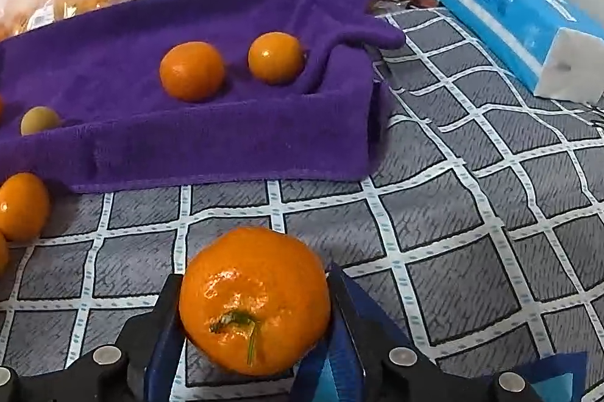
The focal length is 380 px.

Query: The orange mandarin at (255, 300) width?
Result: About 3.9 cm.
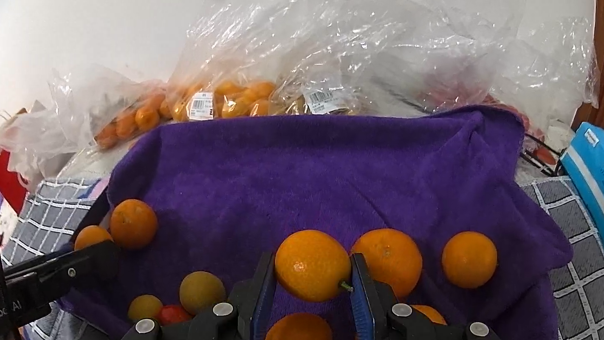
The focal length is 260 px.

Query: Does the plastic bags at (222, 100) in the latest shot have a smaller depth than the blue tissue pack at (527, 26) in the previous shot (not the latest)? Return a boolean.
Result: False
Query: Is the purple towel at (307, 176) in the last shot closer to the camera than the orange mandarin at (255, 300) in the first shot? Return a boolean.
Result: False
